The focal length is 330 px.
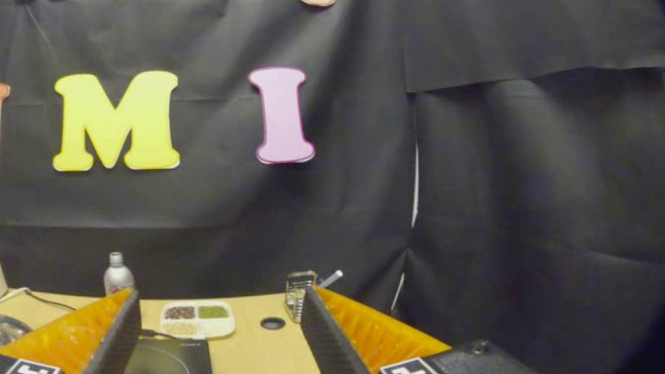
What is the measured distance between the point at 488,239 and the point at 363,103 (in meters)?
0.592

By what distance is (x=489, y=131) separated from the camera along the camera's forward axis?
0.812 m

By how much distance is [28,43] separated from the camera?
0.534 metres

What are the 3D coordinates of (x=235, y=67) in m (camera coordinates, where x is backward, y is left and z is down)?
(-0.856, 0.261, -0.396)

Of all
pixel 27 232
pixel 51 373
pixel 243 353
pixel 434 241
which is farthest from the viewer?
pixel 434 241

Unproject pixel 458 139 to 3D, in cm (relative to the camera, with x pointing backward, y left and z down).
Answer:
(-90.7, -38.3, -14.4)

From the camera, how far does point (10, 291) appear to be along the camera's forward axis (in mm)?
492

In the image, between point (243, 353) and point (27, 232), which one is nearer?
point (243, 353)

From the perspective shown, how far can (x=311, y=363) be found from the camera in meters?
0.524

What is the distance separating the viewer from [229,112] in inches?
33.57

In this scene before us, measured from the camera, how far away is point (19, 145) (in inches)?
22.05

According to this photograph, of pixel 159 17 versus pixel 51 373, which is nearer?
pixel 51 373

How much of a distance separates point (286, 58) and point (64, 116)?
681mm

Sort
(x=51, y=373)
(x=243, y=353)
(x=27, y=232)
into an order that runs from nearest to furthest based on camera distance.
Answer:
1. (x=51, y=373)
2. (x=243, y=353)
3. (x=27, y=232)

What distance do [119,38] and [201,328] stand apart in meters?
0.905

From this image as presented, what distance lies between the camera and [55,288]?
2.099 feet

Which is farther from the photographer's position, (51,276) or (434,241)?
(434,241)

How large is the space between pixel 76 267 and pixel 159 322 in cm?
35.7

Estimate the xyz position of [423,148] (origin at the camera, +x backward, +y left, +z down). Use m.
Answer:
(-1.024, -0.304, -0.133)

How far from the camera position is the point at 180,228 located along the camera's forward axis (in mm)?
806

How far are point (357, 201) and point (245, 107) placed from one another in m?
0.462

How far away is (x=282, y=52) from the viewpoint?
907 millimetres

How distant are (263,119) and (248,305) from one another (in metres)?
0.567
